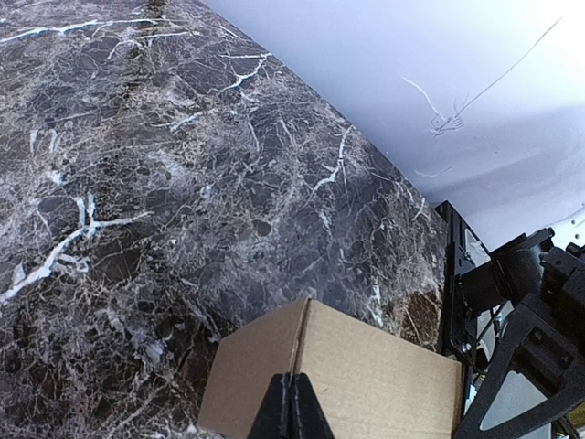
- What distance is the box at [384, 375] from the camera at? Roughly is fine.
- About 12 cm
- The point at [470, 301] to the box at [384, 375], how far? Roughly is fine.
- About 32 cm
- Can you estimate how far the point at [196, 48] is from the point at [289, 81]? Roughly is fine.
- About 15 cm
- Find out if the point at [131, 290] is farther than 40 cm from the camera
Answer yes or no.
- No
